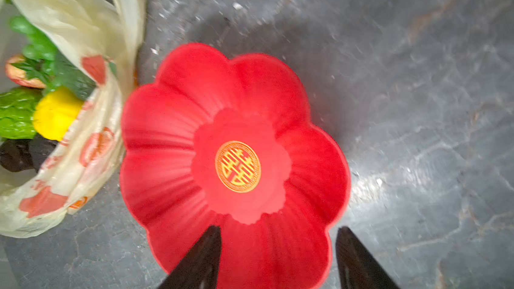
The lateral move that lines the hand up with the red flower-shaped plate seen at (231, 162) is 5.6 cm to the left.
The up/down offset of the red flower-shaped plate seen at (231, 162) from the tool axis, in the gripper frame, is 7.0 cm down.
